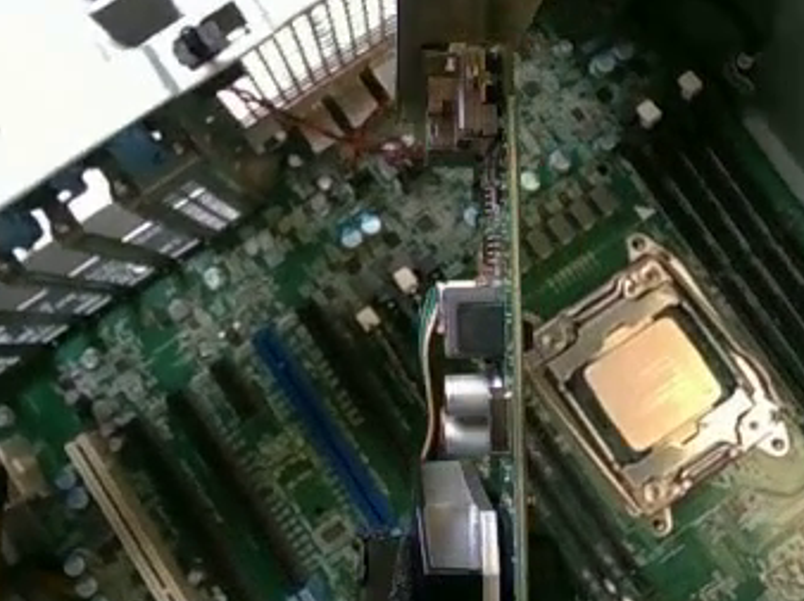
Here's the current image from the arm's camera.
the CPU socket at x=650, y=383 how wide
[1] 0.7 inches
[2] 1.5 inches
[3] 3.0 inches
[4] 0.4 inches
3
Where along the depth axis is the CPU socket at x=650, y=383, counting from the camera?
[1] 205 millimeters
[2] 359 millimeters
2
